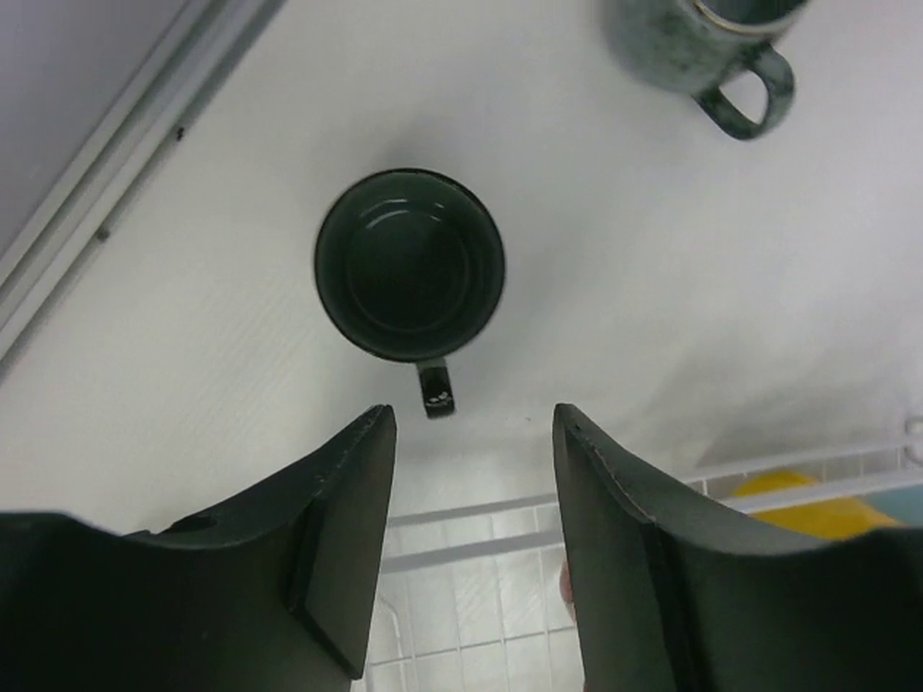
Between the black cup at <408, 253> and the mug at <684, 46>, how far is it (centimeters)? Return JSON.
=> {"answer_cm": 18.5}
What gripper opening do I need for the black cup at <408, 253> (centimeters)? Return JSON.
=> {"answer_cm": 8.9}
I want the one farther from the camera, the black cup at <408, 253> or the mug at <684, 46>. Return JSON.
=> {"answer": "black cup"}
